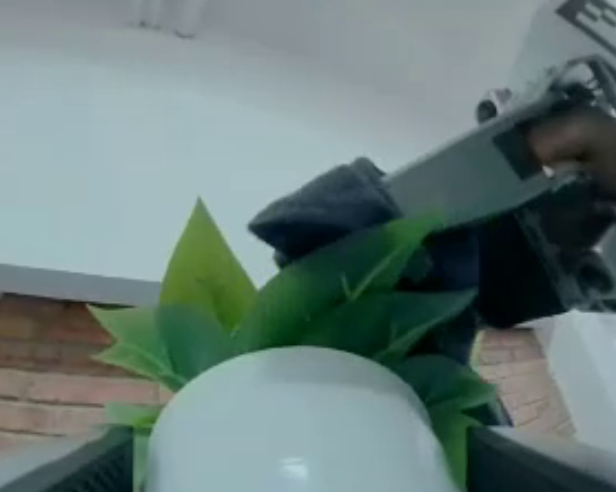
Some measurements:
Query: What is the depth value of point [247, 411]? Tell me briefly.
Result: The distance from the camera to point [247, 411] is 3.0 in.
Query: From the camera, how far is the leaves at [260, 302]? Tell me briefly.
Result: In camera coordinates, the leaves at [260, 302] has a depth of 4.2 in.
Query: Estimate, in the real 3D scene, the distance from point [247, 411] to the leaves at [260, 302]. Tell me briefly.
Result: Measured in 3D, the distance from point [247, 411] to the leaves at [260, 302] is 1.5 in.
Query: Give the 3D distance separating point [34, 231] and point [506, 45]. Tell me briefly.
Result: Going straight from point [34, 231] to point [506, 45] covers 103.6 in.
